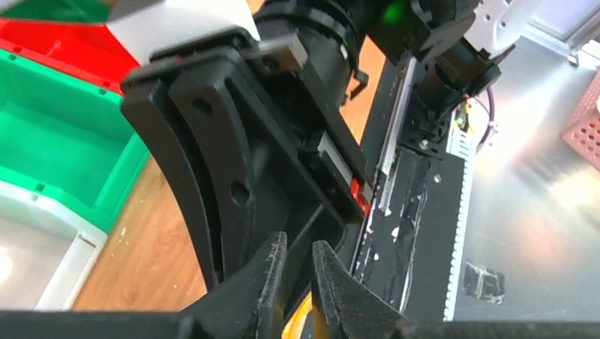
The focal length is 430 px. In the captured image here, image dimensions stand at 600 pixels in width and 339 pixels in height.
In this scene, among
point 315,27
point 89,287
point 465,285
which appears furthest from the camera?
point 465,285

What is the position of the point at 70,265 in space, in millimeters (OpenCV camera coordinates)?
(-204, 86, 374)

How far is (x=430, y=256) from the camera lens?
0.52m

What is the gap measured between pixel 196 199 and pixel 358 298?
3.69 inches

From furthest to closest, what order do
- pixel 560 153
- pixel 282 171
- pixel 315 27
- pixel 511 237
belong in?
1. pixel 560 153
2. pixel 511 237
3. pixel 315 27
4. pixel 282 171

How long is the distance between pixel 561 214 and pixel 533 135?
133 mm

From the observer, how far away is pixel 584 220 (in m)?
0.62

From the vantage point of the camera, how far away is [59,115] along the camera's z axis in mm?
466

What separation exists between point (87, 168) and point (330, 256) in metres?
0.41

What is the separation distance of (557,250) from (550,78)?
33.3 centimetres

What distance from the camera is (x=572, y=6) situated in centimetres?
77.4

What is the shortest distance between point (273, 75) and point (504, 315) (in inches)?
19.42

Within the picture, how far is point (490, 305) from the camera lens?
51.4cm

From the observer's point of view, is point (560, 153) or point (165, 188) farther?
point (560, 153)

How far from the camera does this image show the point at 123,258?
42.9 cm

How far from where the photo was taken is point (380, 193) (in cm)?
55.1

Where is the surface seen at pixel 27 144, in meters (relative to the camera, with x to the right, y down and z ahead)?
(-0.290, -0.026, 0.455)

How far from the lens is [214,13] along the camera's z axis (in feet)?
0.48

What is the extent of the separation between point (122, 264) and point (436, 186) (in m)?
0.40

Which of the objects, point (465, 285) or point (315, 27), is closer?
point (315, 27)

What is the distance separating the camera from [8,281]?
1.279 feet

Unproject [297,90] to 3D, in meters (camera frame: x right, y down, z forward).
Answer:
(-0.001, -0.029, 0.161)

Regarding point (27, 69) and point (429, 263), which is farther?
point (429, 263)
